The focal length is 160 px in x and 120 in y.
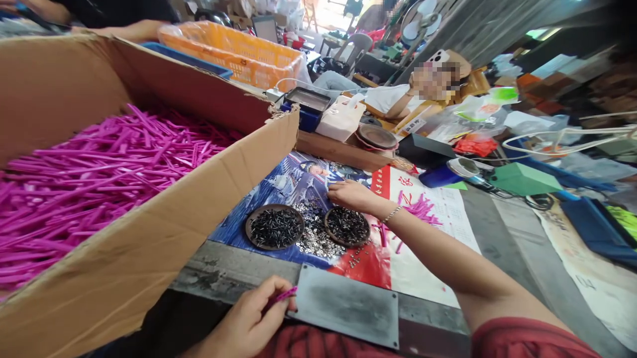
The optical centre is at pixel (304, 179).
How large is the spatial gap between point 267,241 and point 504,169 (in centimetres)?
99.0

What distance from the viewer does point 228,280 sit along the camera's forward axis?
0.27m

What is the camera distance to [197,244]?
0.20 meters

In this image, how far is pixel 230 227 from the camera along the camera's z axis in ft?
1.03

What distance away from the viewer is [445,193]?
0.55m

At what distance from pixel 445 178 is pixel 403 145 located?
0.19 meters

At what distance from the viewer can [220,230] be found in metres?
0.31

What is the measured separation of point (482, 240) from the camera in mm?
469

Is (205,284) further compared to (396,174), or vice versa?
(396,174)

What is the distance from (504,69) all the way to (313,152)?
1.85 meters

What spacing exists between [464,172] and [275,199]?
540 mm

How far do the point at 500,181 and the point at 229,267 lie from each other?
1.03m

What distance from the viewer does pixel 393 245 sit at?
14.93 inches

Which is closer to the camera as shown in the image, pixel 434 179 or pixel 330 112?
pixel 330 112

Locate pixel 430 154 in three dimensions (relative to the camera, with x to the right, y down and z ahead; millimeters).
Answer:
(430, -111, 534)

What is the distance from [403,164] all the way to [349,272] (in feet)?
1.50

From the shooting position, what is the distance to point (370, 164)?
0.48m

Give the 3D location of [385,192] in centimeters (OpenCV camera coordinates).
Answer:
(24.9, 5.2, 47.7)

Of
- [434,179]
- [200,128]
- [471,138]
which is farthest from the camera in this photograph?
[471,138]

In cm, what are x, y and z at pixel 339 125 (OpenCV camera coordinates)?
(8.4, -17.1, 37.5)

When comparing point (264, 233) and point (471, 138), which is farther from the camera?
point (471, 138)

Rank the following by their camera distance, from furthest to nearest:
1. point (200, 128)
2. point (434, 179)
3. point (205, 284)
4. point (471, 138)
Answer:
point (471, 138), point (434, 179), point (200, 128), point (205, 284)

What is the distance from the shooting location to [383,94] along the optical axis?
116.5 centimetres
